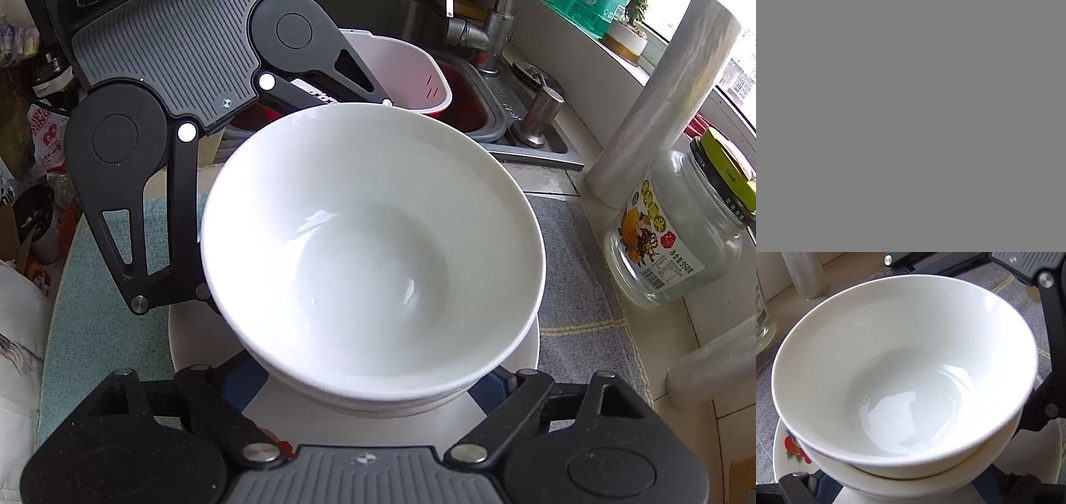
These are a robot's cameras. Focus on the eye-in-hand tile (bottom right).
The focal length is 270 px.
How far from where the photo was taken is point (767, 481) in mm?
183

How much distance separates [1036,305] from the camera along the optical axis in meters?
0.290

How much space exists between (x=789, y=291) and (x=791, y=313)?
0.071 metres

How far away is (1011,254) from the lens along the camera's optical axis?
11.6 cm

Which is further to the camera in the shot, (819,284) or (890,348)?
(819,284)

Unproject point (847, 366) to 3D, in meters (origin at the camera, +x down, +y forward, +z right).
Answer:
(-0.006, 0.137, -0.033)

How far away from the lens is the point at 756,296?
10.27 inches

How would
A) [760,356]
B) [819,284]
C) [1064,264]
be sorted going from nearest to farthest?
[1064,264] < [760,356] < [819,284]

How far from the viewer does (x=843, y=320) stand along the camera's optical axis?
13.5cm

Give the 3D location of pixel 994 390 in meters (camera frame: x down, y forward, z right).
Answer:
(0.006, 0.121, 0.039)

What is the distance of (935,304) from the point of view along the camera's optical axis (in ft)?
0.456

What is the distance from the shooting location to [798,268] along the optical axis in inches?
12.25

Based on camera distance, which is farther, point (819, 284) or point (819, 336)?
point (819, 284)

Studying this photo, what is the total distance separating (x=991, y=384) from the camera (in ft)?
0.410

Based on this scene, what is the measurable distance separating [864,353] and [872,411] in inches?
1.23

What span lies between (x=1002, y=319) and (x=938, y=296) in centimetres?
3.7

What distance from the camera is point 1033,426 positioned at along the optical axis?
0.130 m

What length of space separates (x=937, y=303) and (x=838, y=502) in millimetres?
145

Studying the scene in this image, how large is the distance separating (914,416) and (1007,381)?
0.050 m

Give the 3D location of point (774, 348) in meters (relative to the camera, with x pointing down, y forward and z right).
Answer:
(-0.036, 0.284, -0.159)

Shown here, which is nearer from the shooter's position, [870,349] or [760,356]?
[870,349]

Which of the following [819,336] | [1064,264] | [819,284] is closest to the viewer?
[1064,264]

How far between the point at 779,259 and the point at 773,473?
32.1cm
